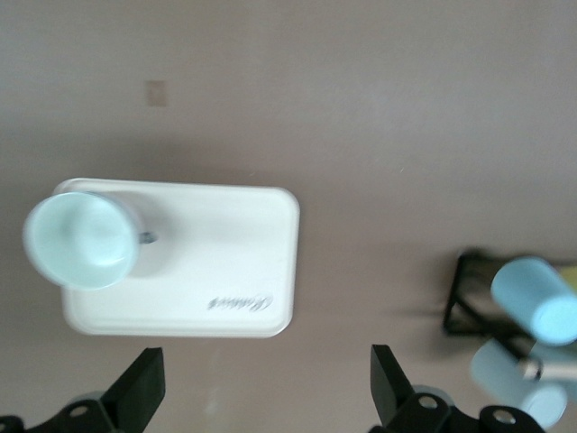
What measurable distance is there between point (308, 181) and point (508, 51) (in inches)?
11.89

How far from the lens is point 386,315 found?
1.750 ft

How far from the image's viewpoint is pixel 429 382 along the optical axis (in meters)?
0.577

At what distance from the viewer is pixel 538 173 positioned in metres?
0.491

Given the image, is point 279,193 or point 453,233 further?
point 453,233

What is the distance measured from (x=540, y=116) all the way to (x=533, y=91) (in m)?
0.036

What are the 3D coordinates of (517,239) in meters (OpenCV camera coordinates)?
(0.338, 0.028, 0.518)

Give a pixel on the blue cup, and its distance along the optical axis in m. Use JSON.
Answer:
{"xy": [534, 300], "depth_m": 0.390}

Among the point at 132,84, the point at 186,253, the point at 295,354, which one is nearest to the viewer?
the point at 132,84

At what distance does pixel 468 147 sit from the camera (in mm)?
471

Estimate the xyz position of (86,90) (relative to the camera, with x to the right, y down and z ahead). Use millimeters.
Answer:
(-244, -154, 411)

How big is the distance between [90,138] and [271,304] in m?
0.323

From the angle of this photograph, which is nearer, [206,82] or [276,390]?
[206,82]

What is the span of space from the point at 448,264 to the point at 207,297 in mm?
357

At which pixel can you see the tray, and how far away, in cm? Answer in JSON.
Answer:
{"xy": [226, 271], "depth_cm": 48.9}

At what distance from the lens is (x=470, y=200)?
1.620 feet

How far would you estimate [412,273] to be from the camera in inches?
20.40

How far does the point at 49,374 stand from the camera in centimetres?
50.9

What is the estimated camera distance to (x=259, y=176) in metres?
0.458

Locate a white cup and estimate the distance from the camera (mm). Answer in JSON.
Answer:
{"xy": [82, 239], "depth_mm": 441}
